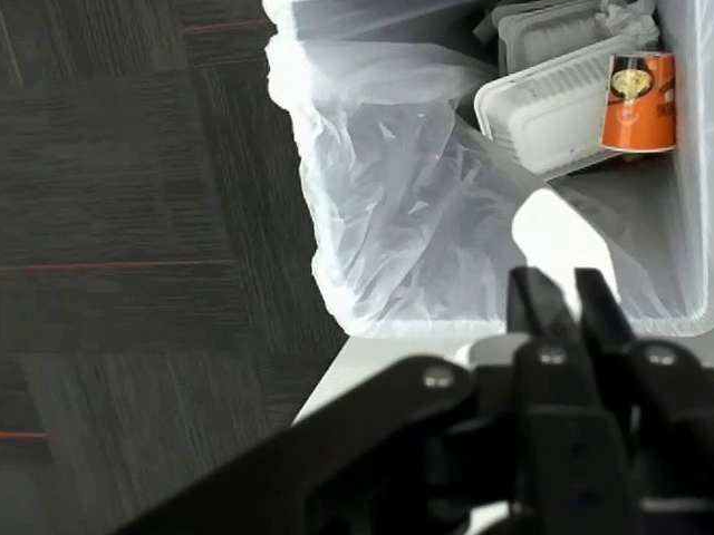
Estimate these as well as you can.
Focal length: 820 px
- the orange container located at x=639, y=113 camera distance: 945 mm
- measured depth of the bin located at x=711, y=206: 675 mm
- measured depth of the crumpled white scrap located at x=629, y=21: 1038 mm
- closer one (point x=445, y=242, point x=279, y=262): point x=445, y=242
